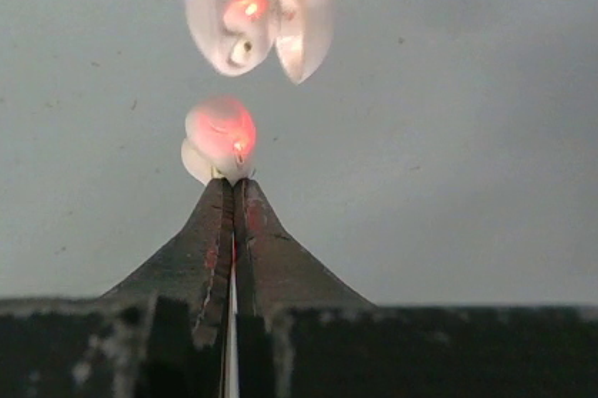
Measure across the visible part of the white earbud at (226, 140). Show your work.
Real size ≈ 1.6 cm
Edge pixels: (184, 140), (254, 140)
Size in pixels = 254 - 184 = 70 px
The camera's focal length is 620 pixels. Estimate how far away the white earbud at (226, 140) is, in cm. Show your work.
Depth = focal length · real size / size in pixels = 620 · 1.6 / 70 = 14.2 cm
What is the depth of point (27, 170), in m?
0.40
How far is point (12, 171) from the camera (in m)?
0.40
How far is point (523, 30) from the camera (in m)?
0.52
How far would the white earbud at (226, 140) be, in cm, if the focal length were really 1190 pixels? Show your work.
Depth = focal length · real size / size in pixels = 1190 · 1.6 / 70 = 27.2 cm
